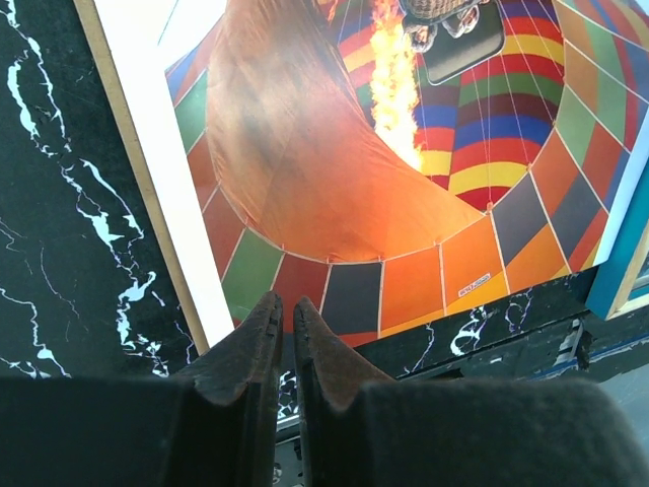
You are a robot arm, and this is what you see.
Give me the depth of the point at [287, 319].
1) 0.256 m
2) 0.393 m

1)

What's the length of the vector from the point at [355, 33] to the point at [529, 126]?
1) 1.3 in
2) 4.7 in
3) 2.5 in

2)

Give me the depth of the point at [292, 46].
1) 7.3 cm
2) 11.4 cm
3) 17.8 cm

3)

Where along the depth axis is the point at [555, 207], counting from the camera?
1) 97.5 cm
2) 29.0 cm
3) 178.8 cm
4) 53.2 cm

2)

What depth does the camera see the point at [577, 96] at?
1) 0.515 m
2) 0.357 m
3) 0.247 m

3)

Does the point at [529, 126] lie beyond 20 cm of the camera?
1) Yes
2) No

1)

